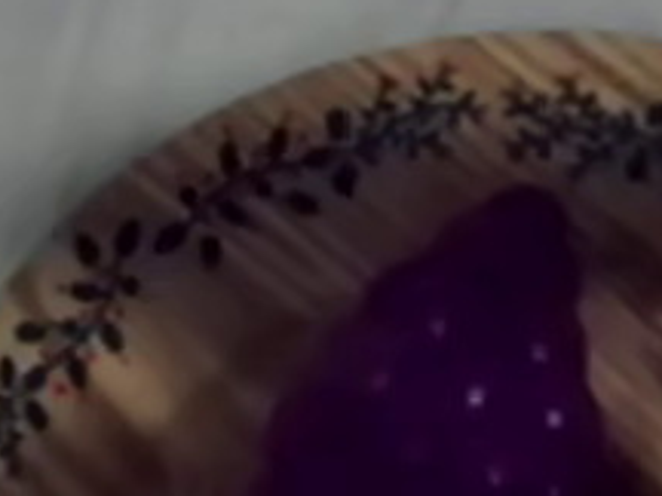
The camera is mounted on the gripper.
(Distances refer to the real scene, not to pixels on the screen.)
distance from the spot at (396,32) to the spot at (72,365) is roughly 10.5 centimetres
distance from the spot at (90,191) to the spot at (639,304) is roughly 12.8 centimetres
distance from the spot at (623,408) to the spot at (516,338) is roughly 4.5 centimetres
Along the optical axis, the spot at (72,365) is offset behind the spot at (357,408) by 5.1 centimetres.
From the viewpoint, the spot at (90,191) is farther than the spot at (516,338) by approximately 6.5 centimetres.
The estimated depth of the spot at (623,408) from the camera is 24.4 centimetres.
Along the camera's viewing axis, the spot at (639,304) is 24.5 centimetres out.
